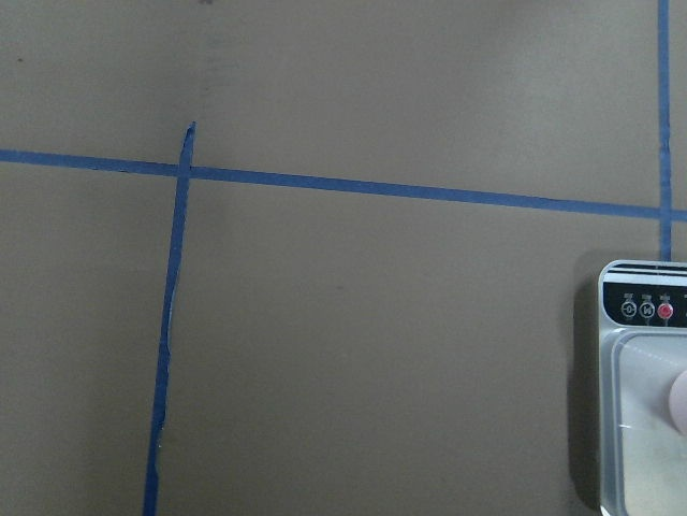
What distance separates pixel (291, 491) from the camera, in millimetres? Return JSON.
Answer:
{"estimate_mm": 384}
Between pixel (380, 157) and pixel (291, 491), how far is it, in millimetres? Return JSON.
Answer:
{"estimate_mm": 274}
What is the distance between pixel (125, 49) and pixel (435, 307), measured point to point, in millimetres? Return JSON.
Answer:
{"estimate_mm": 333}
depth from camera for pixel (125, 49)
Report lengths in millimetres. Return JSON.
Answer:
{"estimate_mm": 414}
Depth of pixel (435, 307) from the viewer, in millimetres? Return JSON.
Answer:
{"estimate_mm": 403}
